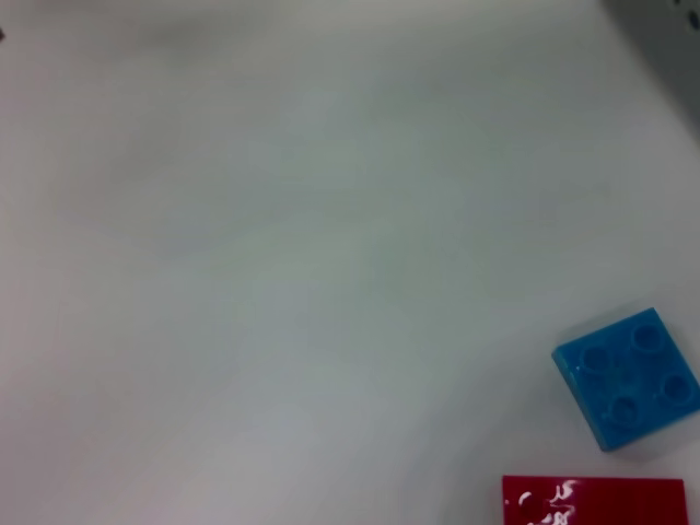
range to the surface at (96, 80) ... 25.9 cm.
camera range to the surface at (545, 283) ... 21.5 cm.
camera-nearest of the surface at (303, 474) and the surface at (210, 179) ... The surface at (303, 474).
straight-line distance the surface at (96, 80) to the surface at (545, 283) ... 18.5 cm.
